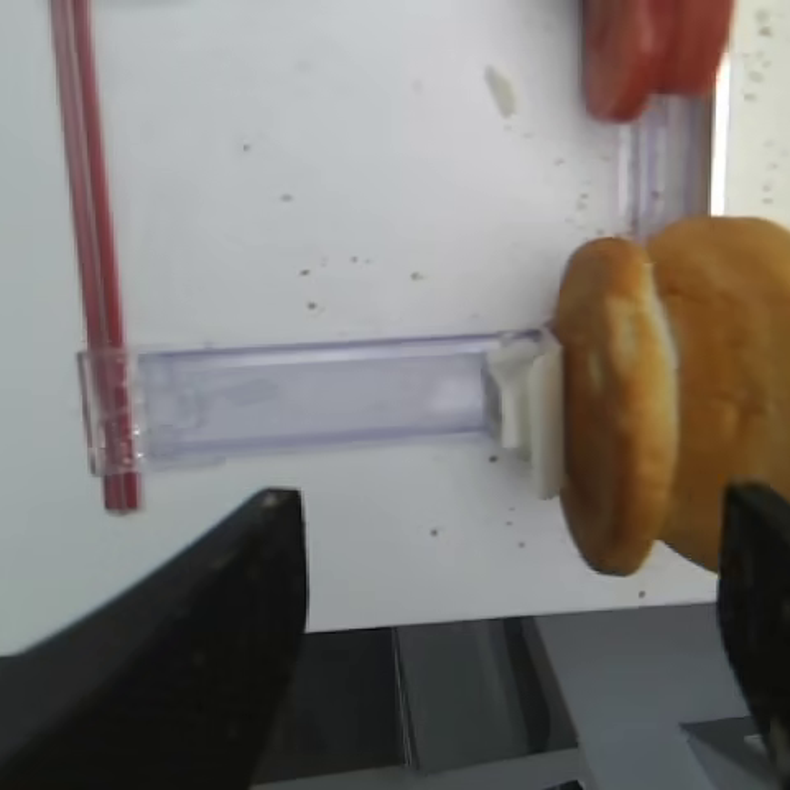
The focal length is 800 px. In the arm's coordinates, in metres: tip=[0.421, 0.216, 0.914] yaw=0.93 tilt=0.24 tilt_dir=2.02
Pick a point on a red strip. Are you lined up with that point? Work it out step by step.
Red strip: pixel (99, 272)
Where the gripper would land: (457, 374)
Error right in the image ~ -0.107 m
Error up in the image ~ 0.034 m
Image right, in the arm's axes = (cos(yaw), sin(yaw)) = (cos(0.93), sin(0.93)) = (0.598, 0.802)
Image up, in the arm's axes = (-sin(yaw), cos(yaw)) = (-0.802, 0.598)
Move = error right * image right + error up * image up = -0.107 * (0.598, 0.802) + 0.034 * (-0.802, 0.598) = (-0.091, -0.065) m
Target = tip + move = (0.421, 0.216) + (-0.091, -0.065) = (0.330, 0.151) m
Length of the move = sqrt((-0.091)**2 + (-0.065)**2) = 0.112 m
Lined up (within 0.02 m)? 0.112 >= 0.02, so no
